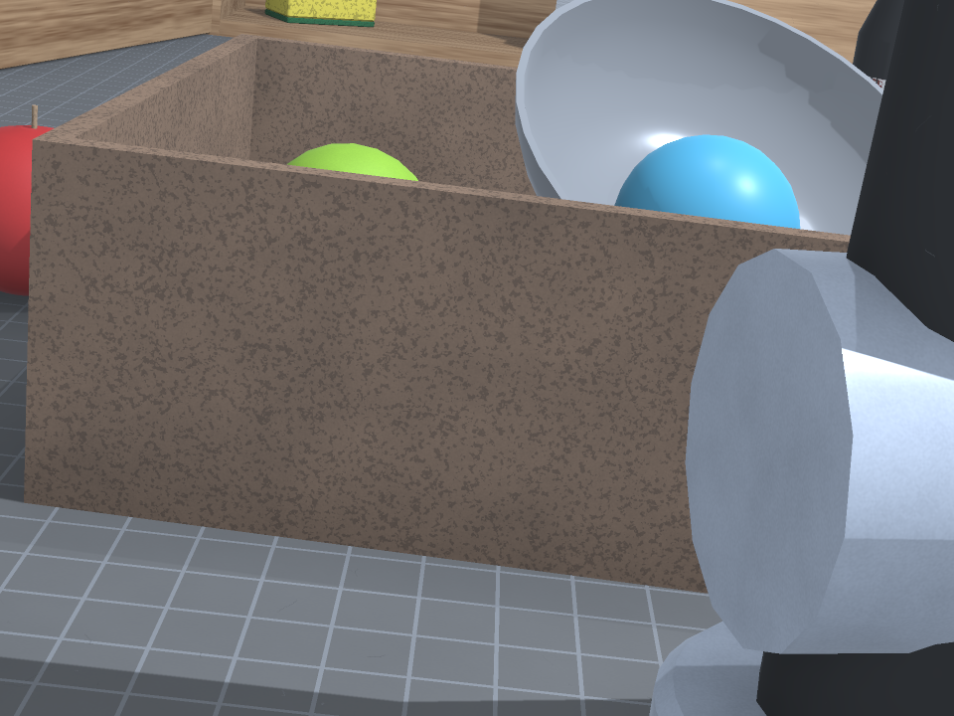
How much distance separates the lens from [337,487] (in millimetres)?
498

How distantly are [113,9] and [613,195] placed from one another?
3.115ft

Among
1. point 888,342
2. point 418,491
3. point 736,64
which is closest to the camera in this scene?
point 888,342

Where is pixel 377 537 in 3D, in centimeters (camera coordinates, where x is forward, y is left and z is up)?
(50.2, 3.2, -5.8)

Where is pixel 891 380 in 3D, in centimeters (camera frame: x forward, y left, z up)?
(30.1, -8.0, -0.4)

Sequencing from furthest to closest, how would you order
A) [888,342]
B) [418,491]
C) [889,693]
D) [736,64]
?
[736,64]
[418,491]
[889,693]
[888,342]

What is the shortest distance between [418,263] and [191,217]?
0.071 m

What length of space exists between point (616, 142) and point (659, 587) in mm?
201

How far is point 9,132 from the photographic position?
2.271 ft

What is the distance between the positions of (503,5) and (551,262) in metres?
1.360

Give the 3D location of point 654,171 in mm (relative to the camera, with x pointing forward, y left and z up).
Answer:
(536, -61, 64)

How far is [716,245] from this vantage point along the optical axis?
465 millimetres

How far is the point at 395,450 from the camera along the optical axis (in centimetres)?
49.3

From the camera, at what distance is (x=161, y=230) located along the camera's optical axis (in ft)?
1.560

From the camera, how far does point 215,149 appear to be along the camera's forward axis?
0.683 meters

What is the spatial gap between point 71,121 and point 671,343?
205mm

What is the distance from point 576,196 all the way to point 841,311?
11.52 inches

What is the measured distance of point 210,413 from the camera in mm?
493

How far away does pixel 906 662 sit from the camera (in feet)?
1.083

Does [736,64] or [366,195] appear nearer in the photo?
[366,195]

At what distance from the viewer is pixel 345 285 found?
0.477 meters

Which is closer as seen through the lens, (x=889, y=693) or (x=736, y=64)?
(x=889, y=693)
